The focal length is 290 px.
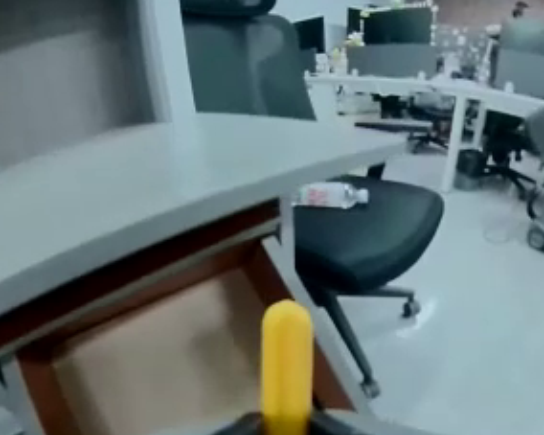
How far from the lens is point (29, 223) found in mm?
116

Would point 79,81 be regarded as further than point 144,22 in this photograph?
Yes

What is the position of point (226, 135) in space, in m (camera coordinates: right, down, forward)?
(-0.038, -0.071, 0.247)

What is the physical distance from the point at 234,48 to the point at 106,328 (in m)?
0.839

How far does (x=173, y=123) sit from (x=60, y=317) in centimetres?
31.1

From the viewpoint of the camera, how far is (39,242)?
0.313 feet

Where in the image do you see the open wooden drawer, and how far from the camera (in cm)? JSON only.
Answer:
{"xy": [154, 355], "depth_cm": 19.1}

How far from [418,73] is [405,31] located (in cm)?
32.7

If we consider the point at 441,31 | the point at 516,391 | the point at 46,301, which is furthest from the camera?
the point at 441,31

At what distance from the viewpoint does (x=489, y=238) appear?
137.3 centimetres

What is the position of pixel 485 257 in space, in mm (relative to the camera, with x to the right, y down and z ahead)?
(1046, 164, 1225)

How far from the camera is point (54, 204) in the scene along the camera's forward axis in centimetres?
13.6

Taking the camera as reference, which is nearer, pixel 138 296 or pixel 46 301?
pixel 46 301

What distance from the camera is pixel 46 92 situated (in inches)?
14.81

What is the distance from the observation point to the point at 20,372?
11.6 centimetres

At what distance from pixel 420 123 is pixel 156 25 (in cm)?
71.5

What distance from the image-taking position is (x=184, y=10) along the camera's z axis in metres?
0.699

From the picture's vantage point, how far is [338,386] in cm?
18.1

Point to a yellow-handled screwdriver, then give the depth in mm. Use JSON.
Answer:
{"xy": [286, 409], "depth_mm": 96}
